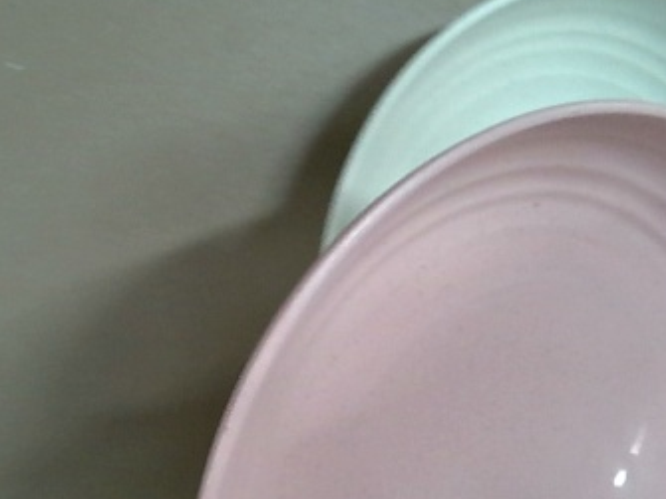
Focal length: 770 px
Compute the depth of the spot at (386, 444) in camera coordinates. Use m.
The camera is 0.184 m from the spot at (386, 444).
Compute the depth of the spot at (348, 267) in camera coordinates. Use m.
The camera is 0.167 m from the spot at (348, 267).
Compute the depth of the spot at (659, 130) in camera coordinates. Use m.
The camera is 0.182 m from the spot at (659, 130).
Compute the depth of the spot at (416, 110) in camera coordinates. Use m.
The camera is 0.252 m from the spot at (416, 110).
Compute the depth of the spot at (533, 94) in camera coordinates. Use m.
The camera is 0.271 m from the spot at (533, 94).
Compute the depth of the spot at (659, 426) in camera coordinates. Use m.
The camera is 0.217 m from the spot at (659, 426).
